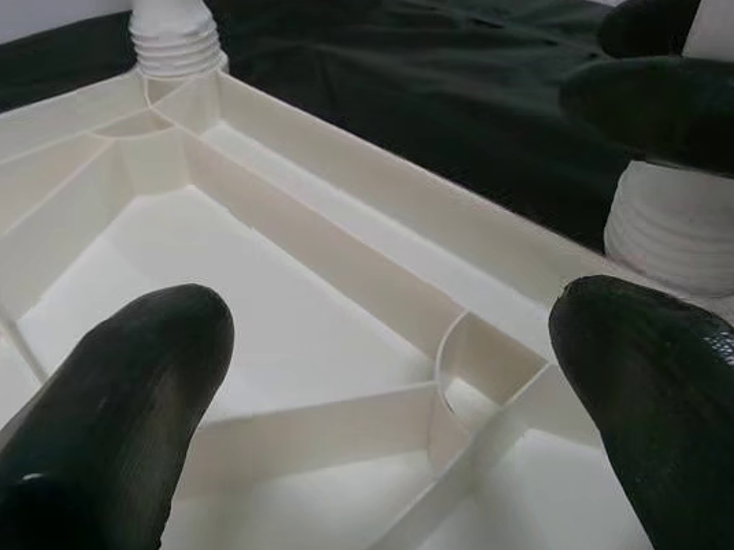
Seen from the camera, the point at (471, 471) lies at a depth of 14.8 cm.
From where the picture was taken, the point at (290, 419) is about 14.9 cm away.
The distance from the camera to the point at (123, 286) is 22.2 cm.
